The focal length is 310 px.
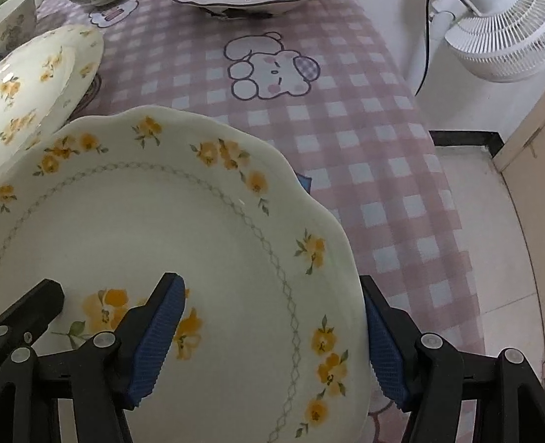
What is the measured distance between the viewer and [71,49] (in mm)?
181

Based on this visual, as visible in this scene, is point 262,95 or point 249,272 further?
point 262,95

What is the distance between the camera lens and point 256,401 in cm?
10.5

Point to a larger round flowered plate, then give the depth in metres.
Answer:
[16,109], 0.188 metres

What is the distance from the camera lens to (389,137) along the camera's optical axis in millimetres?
166

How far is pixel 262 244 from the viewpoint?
0.12 meters

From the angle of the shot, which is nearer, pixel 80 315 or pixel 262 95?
pixel 80 315

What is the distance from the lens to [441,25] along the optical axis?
1.226 ft

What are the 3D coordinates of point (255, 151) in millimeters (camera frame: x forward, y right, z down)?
(121, -7, -29)

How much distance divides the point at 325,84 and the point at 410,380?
0.18 m

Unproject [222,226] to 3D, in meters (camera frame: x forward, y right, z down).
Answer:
(0.132, -0.022, 0.002)

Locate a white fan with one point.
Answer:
(510, 10)

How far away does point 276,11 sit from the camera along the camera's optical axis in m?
0.20

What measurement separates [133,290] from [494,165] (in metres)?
1.32

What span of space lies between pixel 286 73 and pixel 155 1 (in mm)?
200

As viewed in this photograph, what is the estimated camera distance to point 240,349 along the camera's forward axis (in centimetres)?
11.7

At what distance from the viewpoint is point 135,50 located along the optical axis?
21.1 centimetres

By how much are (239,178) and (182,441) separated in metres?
0.12

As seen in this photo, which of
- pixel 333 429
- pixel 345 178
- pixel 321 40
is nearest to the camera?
pixel 333 429
